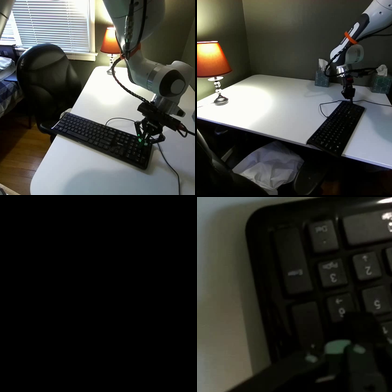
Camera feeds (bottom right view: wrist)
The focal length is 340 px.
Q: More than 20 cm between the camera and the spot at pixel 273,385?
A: No
